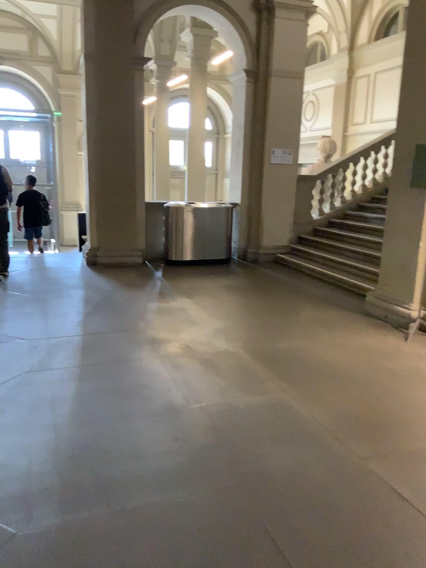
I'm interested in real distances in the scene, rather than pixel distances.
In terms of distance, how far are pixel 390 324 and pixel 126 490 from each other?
349 cm

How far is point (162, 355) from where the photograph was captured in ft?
13.0

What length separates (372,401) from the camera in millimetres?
3236

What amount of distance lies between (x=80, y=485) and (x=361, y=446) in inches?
61.1

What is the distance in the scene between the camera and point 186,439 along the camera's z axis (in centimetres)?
271

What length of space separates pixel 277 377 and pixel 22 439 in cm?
182

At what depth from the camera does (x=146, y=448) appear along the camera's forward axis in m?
2.61

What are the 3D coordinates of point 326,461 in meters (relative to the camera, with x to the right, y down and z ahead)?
(0.61, 0.99, 2.54)

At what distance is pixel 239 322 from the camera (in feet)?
15.9

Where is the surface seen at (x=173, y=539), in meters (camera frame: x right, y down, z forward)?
(-0.16, 1.09, 1.96)

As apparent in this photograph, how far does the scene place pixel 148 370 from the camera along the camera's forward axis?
11.9 ft

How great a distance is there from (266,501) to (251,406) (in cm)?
93

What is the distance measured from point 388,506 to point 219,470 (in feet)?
2.70

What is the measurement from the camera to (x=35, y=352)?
3895mm

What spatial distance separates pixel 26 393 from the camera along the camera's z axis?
3.19 meters

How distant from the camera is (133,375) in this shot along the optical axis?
3.54 meters

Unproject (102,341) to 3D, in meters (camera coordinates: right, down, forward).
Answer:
(-0.98, 0.57, 4.20)
